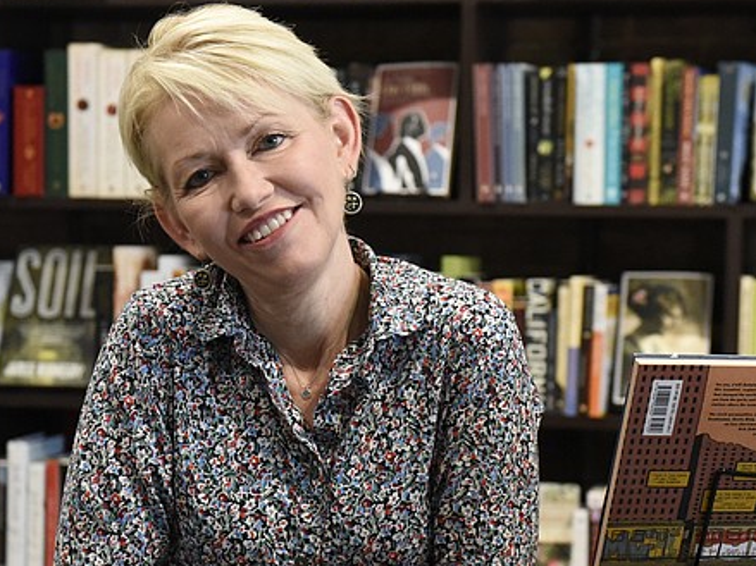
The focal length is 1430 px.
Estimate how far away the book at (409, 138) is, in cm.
283.2
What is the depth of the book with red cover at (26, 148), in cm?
295.5
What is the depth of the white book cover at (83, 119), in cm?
291.4
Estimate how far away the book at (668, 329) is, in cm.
277.3
